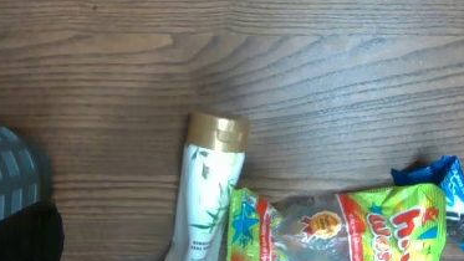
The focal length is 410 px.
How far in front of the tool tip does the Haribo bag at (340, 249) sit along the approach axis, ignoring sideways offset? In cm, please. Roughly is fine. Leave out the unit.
15
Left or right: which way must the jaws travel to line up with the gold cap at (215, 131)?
left
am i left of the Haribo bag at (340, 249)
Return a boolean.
True
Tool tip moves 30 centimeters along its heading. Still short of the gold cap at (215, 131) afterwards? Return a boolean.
False
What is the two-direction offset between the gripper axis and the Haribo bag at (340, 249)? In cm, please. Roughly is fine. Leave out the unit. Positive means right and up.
(5, -18)
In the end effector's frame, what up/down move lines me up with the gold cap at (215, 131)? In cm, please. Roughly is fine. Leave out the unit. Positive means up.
-9
